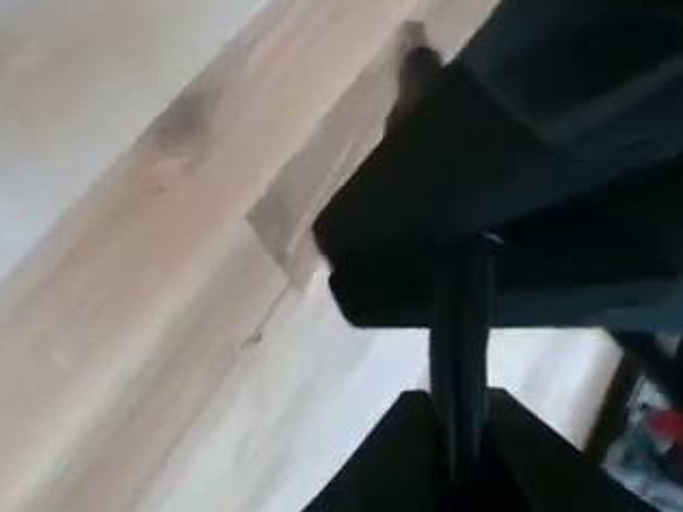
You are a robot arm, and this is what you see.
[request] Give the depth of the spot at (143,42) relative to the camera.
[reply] 0.194 m
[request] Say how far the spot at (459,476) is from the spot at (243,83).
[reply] 0.164 m
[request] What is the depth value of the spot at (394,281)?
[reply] 0.105 m
